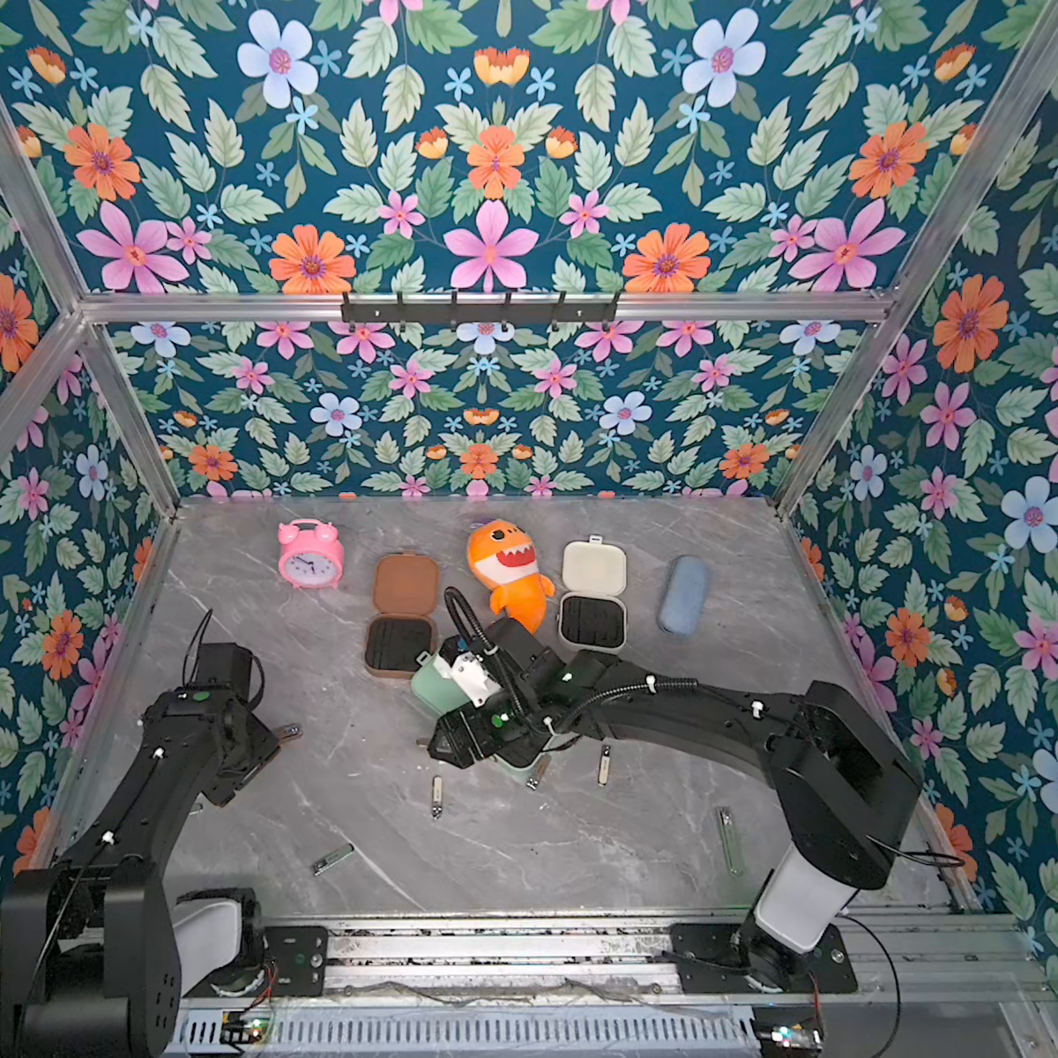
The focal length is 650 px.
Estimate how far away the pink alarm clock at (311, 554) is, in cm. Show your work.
Edge pixels: (279, 555), (343, 552)
Actual size ≈ 10.3 cm
Apparent size = √((343 − 279)² + (555 − 552)²) = 64 px
Distance = focal length × actual size ÷ apparent size = 650 × 10.3 ÷ 64 = 104.6 cm
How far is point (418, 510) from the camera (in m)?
1.22
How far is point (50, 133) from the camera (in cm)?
78.5
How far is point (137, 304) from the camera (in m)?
0.95
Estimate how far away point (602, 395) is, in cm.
109.4
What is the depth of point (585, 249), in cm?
90.1
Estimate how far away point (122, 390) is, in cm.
105.3
